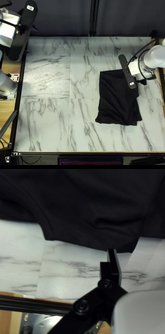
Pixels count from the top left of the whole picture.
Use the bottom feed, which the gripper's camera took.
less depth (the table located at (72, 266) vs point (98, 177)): Point (98, 177).
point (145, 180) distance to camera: 222 millimeters.
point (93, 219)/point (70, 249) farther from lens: Point (70, 249).
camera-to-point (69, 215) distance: 246 millimeters.
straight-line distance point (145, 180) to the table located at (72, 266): 183 millimeters.
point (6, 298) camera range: 325 millimeters.
